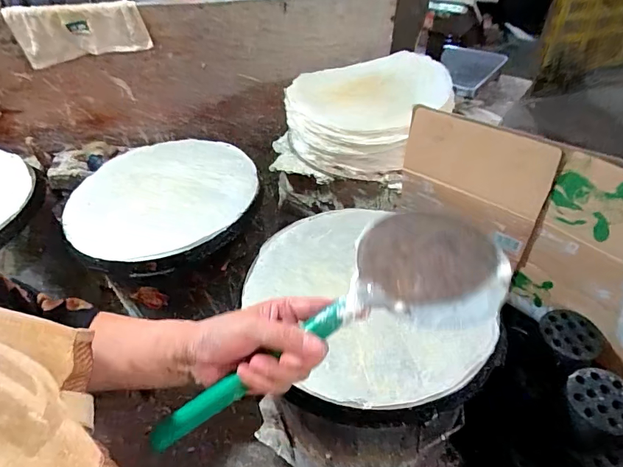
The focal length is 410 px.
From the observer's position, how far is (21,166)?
3.133ft

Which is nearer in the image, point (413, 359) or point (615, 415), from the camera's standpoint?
point (413, 359)

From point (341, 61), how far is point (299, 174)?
0.550 metres

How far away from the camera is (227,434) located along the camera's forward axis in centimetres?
119.5

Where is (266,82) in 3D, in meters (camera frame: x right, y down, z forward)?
(-0.143, -0.477, 1.294)

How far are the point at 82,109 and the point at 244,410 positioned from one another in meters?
1.017

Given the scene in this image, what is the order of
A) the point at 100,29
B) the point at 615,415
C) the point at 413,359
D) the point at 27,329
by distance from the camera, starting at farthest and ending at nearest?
the point at 100,29 → the point at 615,415 → the point at 413,359 → the point at 27,329

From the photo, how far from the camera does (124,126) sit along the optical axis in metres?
1.274

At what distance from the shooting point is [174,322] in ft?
1.158

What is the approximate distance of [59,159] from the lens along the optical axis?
1.146 meters

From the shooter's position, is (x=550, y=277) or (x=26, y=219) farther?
(x=26, y=219)

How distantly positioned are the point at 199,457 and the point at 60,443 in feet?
3.575

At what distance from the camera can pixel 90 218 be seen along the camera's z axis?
2.523 ft

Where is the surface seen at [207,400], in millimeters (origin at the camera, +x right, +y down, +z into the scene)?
(-85, 135, 333)

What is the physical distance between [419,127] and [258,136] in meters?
0.740

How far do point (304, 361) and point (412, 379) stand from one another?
0.822 ft

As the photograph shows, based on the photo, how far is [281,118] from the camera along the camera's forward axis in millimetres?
1302

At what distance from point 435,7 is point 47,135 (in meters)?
1.328

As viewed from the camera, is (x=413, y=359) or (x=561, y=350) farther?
(x=561, y=350)

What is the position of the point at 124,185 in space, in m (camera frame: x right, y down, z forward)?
(-0.378, -0.096, 0.826)

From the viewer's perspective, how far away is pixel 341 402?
48.9 centimetres

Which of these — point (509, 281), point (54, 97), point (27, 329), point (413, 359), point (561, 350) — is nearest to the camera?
point (27, 329)

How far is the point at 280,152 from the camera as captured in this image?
3.448 feet
